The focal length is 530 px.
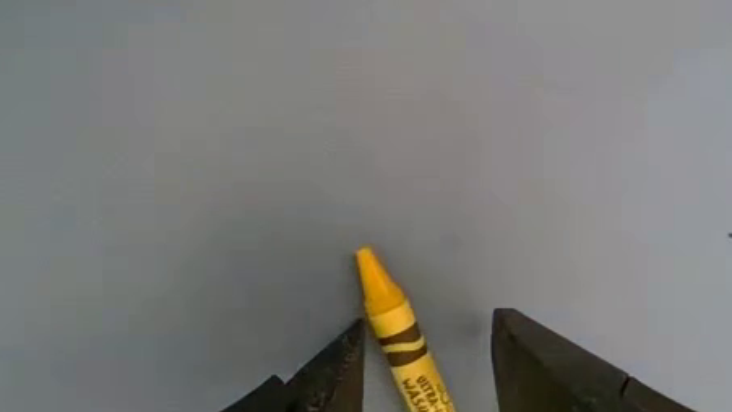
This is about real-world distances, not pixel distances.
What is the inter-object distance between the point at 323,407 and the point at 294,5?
8.1 centimetres

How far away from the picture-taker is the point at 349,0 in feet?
0.37

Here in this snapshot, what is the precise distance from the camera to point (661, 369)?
12.4 cm

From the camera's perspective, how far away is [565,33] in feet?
0.40

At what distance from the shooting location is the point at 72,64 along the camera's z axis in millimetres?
101

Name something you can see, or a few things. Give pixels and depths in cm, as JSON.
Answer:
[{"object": "yellow crayon", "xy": [414, 391], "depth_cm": 10.6}]

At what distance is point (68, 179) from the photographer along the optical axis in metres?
0.10

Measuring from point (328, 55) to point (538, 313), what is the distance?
7.3 cm

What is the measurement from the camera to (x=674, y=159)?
0.13 metres

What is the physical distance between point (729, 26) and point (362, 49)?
94 millimetres

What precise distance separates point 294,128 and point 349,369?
0.05 m

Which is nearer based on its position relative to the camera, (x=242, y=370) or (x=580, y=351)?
(x=580, y=351)

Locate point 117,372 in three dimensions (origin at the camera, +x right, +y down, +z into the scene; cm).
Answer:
(-4.8, 3.2, 9.9)

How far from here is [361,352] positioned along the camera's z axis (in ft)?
0.31

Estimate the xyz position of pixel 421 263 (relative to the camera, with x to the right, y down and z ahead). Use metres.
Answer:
(0.012, 0.012, 0.113)

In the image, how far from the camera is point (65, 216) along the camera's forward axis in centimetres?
9.9

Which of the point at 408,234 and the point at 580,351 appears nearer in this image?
the point at 580,351
